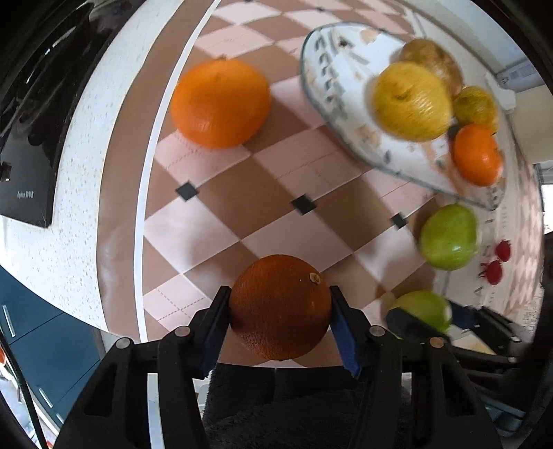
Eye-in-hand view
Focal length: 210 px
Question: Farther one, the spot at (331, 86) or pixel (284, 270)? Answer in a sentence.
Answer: Out of the spot at (331, 86) and pixel (284, 270), the one further from the camera is the spot at (331, 86).

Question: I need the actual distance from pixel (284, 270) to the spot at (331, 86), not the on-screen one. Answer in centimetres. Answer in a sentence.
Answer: The distance from pixel (284, 270) to the spot at (331, 86) is 14.8 cm.

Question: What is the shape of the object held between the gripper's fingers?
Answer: Round, like a ball.

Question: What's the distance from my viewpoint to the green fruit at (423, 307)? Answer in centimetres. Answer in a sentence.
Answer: From where the picture was taken, the green fruit at (423, 307) is about 12.3 cm away.

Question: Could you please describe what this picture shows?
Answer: A black gripper holds a round fruit above a diamond-patterned surface, with other fruit nearby, some of it on a plate.

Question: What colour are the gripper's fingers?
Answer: The gripper's fingers are black.

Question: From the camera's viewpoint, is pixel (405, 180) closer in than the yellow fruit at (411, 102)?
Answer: No.

